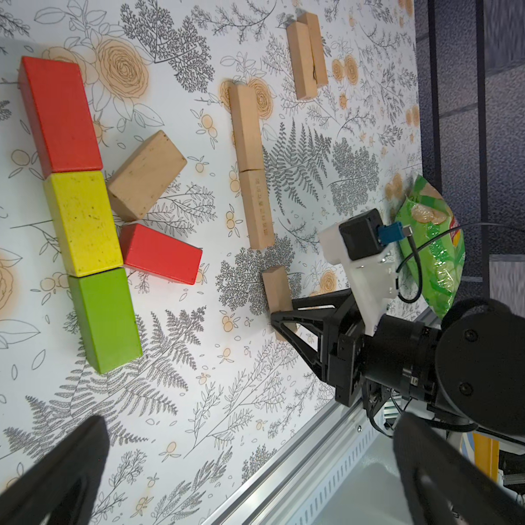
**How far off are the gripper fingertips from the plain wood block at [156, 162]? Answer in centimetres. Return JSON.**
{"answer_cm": 17.8}

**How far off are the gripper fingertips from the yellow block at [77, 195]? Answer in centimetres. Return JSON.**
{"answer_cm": 16.0}

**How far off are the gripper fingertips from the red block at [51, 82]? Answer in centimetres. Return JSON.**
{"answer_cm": 20.0}

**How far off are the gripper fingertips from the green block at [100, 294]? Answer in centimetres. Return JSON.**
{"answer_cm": 13.6}

